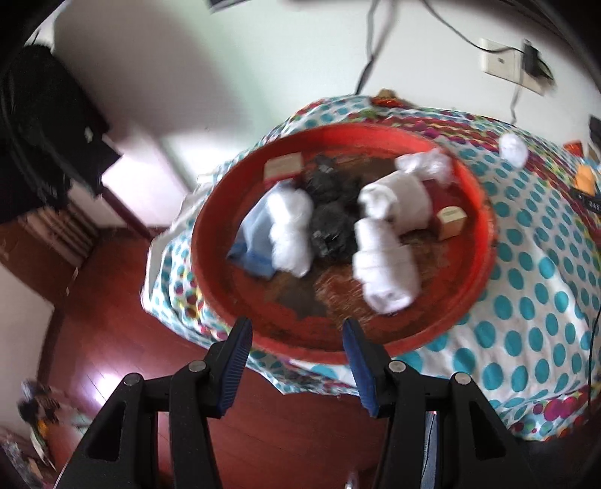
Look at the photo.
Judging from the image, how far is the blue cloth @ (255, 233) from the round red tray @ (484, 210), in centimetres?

~23 centimetres

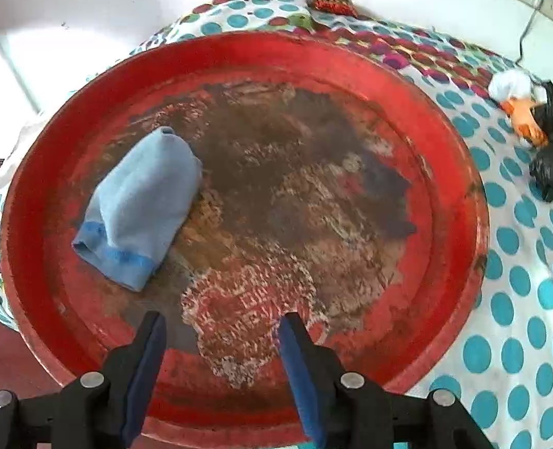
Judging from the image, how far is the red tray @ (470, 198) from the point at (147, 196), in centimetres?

~20 centimetres

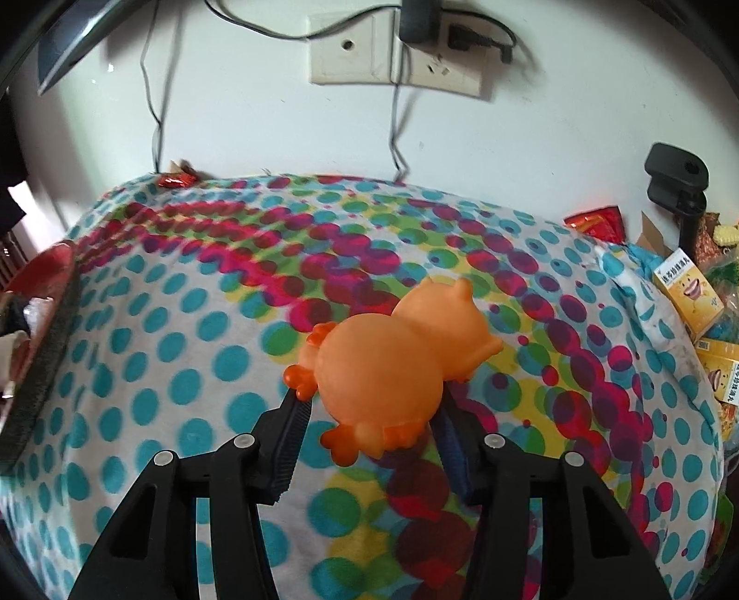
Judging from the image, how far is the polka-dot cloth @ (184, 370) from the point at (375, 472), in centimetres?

~13 centimetres

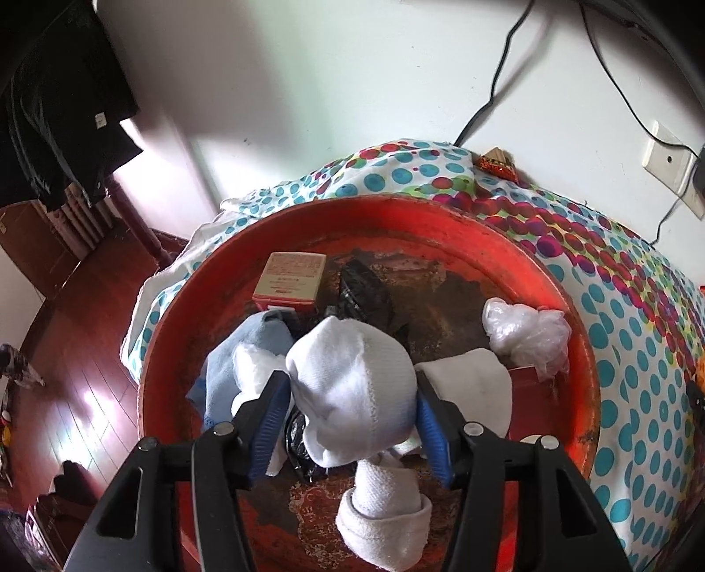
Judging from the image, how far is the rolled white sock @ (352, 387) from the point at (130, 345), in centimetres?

~49 centimetres

